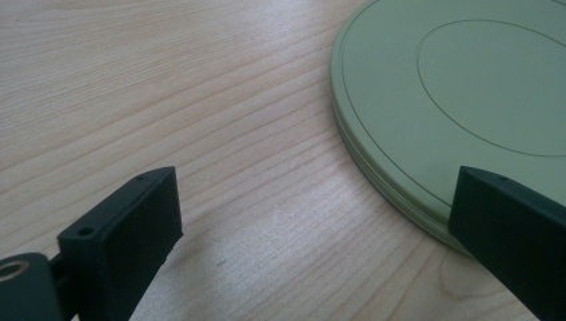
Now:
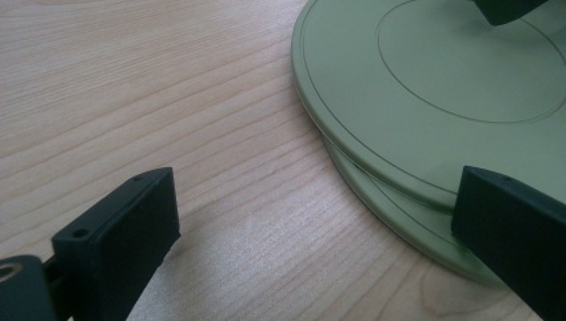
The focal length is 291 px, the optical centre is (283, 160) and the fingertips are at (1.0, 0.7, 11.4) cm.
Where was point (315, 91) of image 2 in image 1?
[346, 92]
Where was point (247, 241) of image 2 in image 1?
[274, 232]
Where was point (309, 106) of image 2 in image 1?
[337, 106]
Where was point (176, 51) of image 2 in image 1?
[196, 53]
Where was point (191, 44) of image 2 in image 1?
[210, 46]
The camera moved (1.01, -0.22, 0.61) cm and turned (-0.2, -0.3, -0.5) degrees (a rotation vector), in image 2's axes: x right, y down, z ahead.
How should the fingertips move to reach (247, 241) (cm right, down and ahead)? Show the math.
Same point in image 1: (274, 232)
Lens distortion: small
With the camera's turn undone = (274, 232) rotated by (0.2, 0.3, 0.5) degrees = (275, 231)
Disparity in x = 275 - 247 = 28 px
Pixels from centre = 275 - 283 = -8 px
Depth = (focal length * move right - pixels from centre * move ahead) / disparity = (291 * 1.01 - (-8) * 0.61) / 28 = (293.91 - (-4.88)) / 28 = 298.79 / 28 = 10.7 cm
Right of the camera = (x - centre x) * depth / focal length = (247 - 283) * 10.7 / 291 = -1.3 cm
Down from the camera = (y - centre y) * depth / focal length = (241 - 160) * 10.7 / 291 = 3.0 cm
Offset = (right, down, depth) - fingertips = (-1.3, 3.0, 10.7) - (1.0, 0.7, 11.4) = (-2.3, 2.3, -0.7) cm
If I closed now, would that point be between the fingertips? no
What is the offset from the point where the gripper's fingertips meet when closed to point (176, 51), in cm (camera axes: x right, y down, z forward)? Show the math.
Same point in image 1: (196, 53)
Lens distortion: small
With the camera's turn undone = (196, 53) rotated by (0.2, 0.3, 0.5) degrees = (198, 51)
Disparity in x = 198 - 176 = 22 px
Pixels from centre = 198 - 283 = -85 px
Depth = (focal length * move right - pixels from centre * move ahead) / disparity = (291 * 1.01 - (-85) * 0.61) / 22 = (293.91 - (-51.85)) / 22 = 345.76 / 22 = 15.7 cm
Right of the camera = (x - centre x) * depth / focal length = (176 - 283) * 15.7 / 291 = -5.8 cm
Down from the camera = (y - centre y) * depth / focal length = (51 - 160) * 15.7 / 291 = -5.9 cm
Offset = (right, down, depth) - fingertips = (-5.8, -5.9, 15.7) - (1.0, 0.7, 11.4) = (-6.8, -6.6, 4.3) cm
If I closed now, would that point be between the fingertips? no
